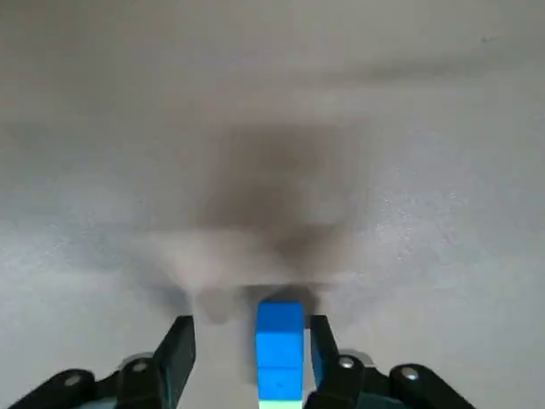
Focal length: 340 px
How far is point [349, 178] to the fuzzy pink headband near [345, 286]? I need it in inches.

no fuzzy pink headband in view

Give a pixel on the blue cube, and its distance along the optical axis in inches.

[280, 333], 5.1 inches

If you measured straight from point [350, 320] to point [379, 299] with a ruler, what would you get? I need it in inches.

0.7 inches

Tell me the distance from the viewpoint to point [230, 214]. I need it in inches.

5.5 inches

